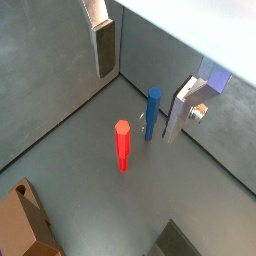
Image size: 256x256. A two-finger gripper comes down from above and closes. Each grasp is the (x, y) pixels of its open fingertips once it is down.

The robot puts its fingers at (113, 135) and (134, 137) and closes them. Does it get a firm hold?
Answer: Yes

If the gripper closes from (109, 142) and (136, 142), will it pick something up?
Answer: Yes

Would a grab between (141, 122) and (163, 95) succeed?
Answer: Yes

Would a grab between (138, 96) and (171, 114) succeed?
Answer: Yes

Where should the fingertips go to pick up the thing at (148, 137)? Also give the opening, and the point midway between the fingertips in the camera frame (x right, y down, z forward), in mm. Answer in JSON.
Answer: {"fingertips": [[141, 105], [164, 111]], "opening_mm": 44, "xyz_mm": [51, -29, 292]}

